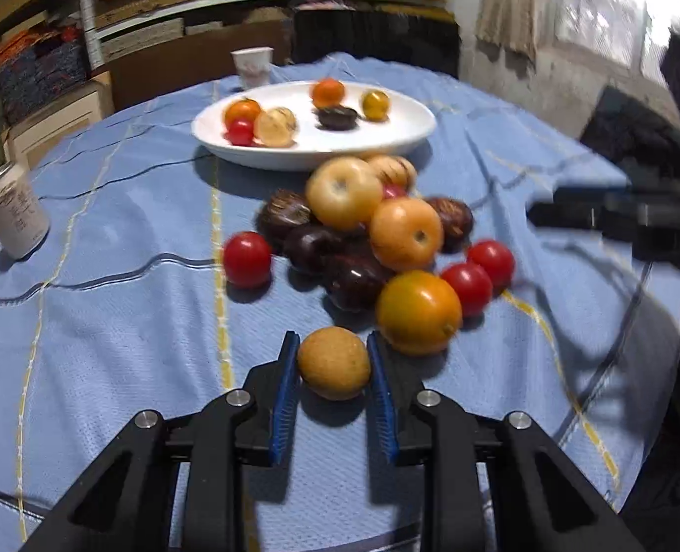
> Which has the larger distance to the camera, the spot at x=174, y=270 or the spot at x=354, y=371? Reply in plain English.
When the spot at x=174, y=270 and the spot at x=354, y=371 are compared by camera distance, the farther is the spot at x=174, y=270.
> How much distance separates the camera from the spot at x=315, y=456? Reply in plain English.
From the look of it, the spot at x=315, y=456 is 0.105 metres from the camera.
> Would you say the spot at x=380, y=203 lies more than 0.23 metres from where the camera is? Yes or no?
No
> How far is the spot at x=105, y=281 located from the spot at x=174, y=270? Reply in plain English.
The straight-line distance between the spot at x=105, y=281 and the spot at x=174, y=270 is 0.060 metres.
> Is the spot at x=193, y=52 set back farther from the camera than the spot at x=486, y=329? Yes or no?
Yes
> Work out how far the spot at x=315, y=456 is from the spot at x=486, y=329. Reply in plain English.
In the real scene, the spot at x=315, y=456 and the spot at x=486, y=329 are separated by 0.104 metres, point to point.
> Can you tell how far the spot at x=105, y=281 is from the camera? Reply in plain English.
Measured from the camera, the spot at x=105, y=281 is 0.165 metres away.
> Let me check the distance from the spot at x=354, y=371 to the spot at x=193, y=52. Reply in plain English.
The direct distance between the spot at x=354, y=371 and the spot at x=193, y=52 works out to 1.461 metres.
